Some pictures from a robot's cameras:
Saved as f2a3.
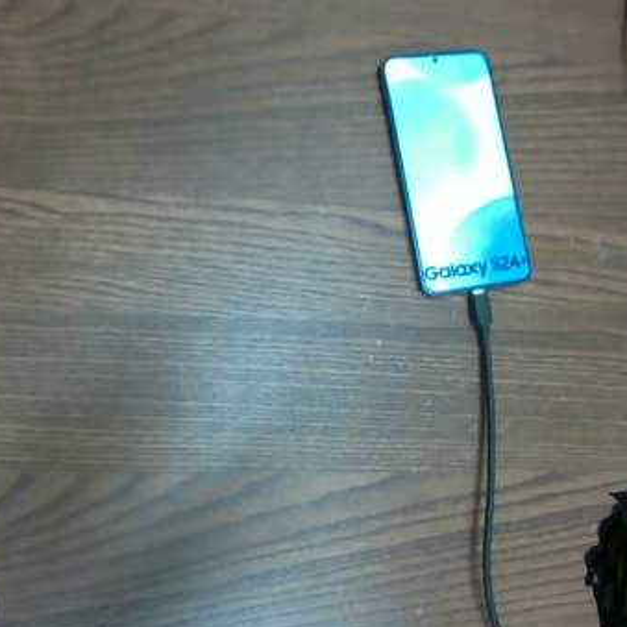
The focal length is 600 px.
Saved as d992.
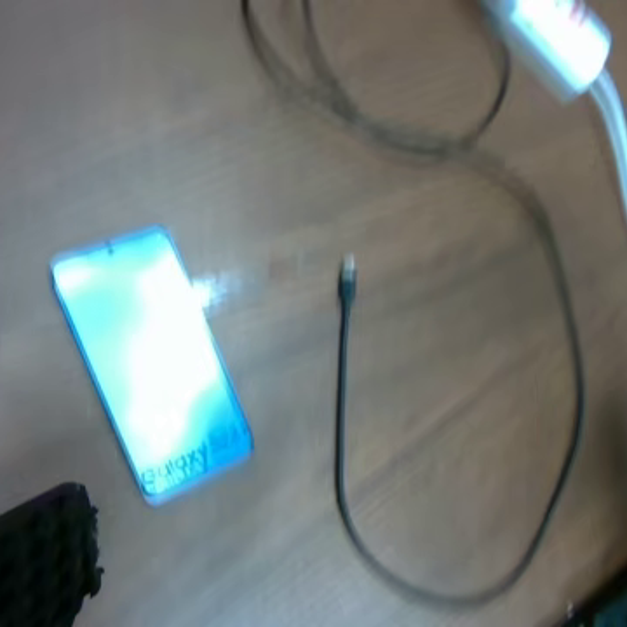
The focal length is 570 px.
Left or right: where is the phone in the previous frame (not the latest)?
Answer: Right
